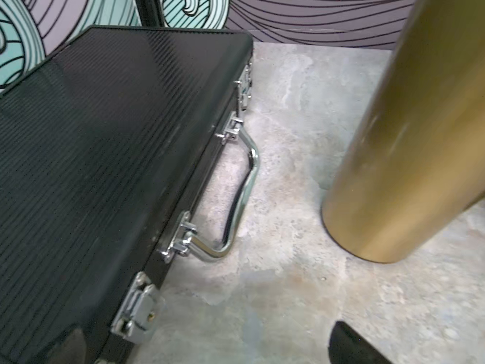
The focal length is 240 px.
### Should the hand be moved left or right to match up with the black case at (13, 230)? Answer in a sentence.
That's left.

### How much more forward travel do the fingers need to be level with the black case? No need to be exact. Tell me briefly.
The black case: 0.05m.

